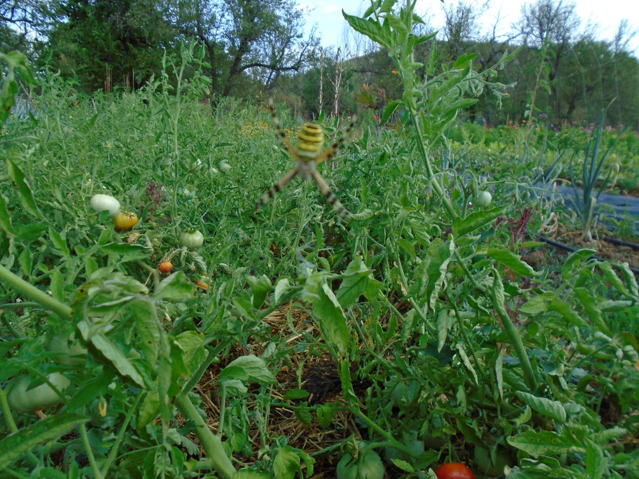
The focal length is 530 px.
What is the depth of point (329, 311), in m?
0.454
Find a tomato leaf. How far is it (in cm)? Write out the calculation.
Pixel: (546, 442)
Endpoints: (508, 441), (582, 444)
Size in pixels = √((582 - 508)² + (444 - 441)²) = 74 px
True size ≈ 8.0 cm
Distance = focal length × true size / size in pixels = 530 × 8.0 / 74 = 57.3 cm
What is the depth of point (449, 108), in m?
0.674
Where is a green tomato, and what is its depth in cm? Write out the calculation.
Pixel: (36, 393)
Endpoints: (8, 402), (70, 383)
Size in pixels = √((70 - 8)² + (402 - 383)²) = 65 px
True size ≈ 6.9 cm
Distance = focal length × true size / size in pixels = 530 × 6.9 / 65 = 56.3 cm
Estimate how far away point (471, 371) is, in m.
0.666
